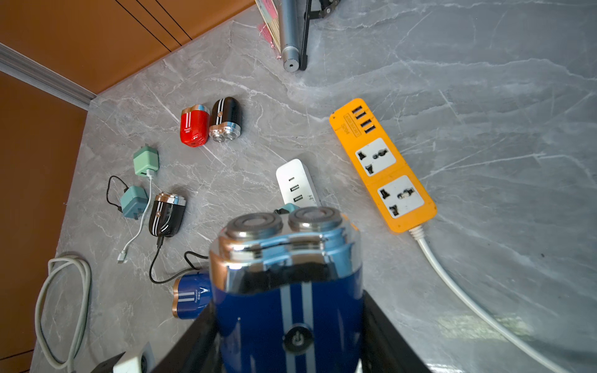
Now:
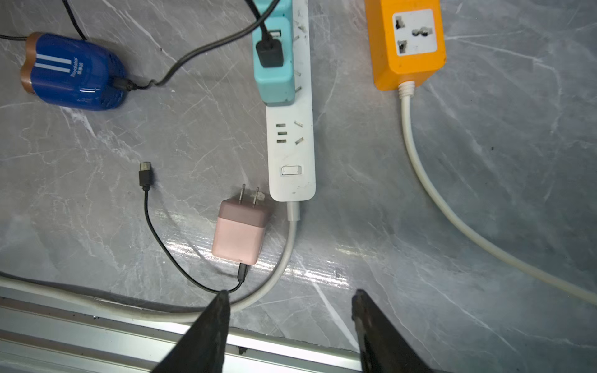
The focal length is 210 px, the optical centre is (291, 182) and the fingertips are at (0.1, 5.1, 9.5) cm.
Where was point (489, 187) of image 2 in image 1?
[567, 301]
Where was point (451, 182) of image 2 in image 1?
[514, 304]
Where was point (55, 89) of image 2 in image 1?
[187, 311]
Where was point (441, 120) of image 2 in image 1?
[466, 243]
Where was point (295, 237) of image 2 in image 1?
out of view
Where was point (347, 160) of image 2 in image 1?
[393, 307]
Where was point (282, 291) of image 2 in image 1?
out of view
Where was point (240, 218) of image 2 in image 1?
out of view
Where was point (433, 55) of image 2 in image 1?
[423, 208]
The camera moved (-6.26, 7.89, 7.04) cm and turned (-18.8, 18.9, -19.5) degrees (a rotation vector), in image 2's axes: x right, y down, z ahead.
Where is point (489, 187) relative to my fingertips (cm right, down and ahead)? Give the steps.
Match in image 1: (567, 301)
Lens distortion: small
Without the rotation = (567, 301) rotated by (18.8, -18.9, 19.5) degrees = (388, 250)
Disparity in x = 388 − 489 = -101 px
Pixels from centre = 388 − 291 = 97 px
Depth = (focal length × move right − pixels from centre × move ahead) ÷ disparity = (210 × (-6.26) − 97 × 7.04) ÷ (-101) = (-1314.6 − 682.88) ÷ (-101) = -1997.48 ÷ (-101) = 19.8 cm
Right of the camera = (x − centre x) × depth ÷ focal length = (489 − 291) × 19.8 ÷ 210 = 18.7 cm
Down from the camera = (y − centre y) × depth ÷ focal length = (187 − 182) × 19.8 ÷ 210 = 0.5 cm
From the fingertips = (right, down, depth) − fingertips = (18.7, 0.5, 19.8) − (0.1, 5.1, 9.5) = (18.6, -4.6, 10.3) cm
Is that point where the fingertips would close? no
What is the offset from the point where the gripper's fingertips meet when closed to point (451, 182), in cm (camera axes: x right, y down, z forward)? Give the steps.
Match in image 1: (514, 304)
Lens distortion: small
Without the rotation = (514, 304) rotated by (18.8, -18.9, 19.5) degrees = (360, 246)
Disparity in x = 360 − 451 = -91 px
Pixels from centre = 360 − 291 = 69 px
Depth = (focal length × move right − pixels from centre × move ahead) ÷ disparity = (210 × (-6.26) − 69 × 7.04) ÷ (-91) = (-1314.6 − 485.76) ÷ (-91) = -1800.36 ÷ (-91) = 19.8 cm
Right of the camera = (x − centre x) × depth ÷ focal length = (451 − 291) × 19.8 ÷ 210 = 15.1 cm
Down from the camera = (y − centre y) × depth ÷ focal length = (182 − 182) × 19.8 ÷ 210 = 0.0 cm
From the fingertips = (right, down, depth) − fingertips = (15.1, 0.0, 19.8) − (0.1, 5.1, 9.5) = (15.0, -5.1, 10.3) cm
Is that point where the fingertips would close? no
